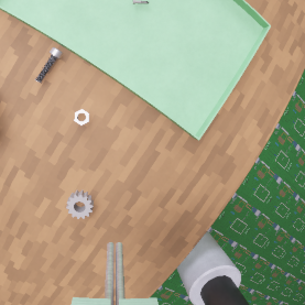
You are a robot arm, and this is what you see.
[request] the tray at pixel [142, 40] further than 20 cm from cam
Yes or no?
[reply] Yes.
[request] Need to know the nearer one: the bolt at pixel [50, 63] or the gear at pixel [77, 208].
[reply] The bolt.
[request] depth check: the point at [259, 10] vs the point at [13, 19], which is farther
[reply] The point at [259, 10].
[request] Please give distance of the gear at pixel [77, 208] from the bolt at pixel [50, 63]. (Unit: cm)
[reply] 17.7 cm.
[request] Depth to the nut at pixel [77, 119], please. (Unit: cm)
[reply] 26.7 cm.
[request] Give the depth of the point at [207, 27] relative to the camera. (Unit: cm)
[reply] 28.1 cm.
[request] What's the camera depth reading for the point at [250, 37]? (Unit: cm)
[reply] 29.4 cm.
